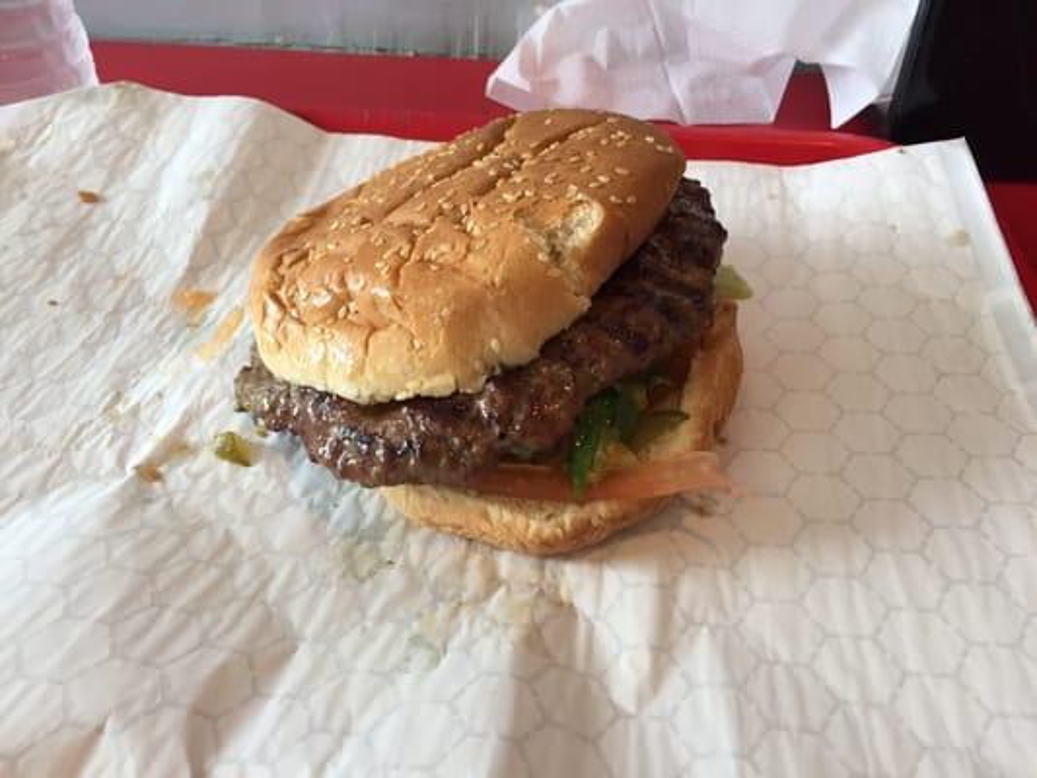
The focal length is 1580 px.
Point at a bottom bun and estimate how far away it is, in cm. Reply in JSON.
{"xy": [590, 516], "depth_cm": 37.1}
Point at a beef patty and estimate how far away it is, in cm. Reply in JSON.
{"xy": [524, 391], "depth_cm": 35.9}
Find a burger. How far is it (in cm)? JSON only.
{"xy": [508, 331], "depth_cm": 35.7}
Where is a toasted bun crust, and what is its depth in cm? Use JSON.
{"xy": [460, 255], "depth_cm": 36.6}
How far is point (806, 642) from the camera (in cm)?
35.1
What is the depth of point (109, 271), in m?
0.47
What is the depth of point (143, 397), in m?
0.43
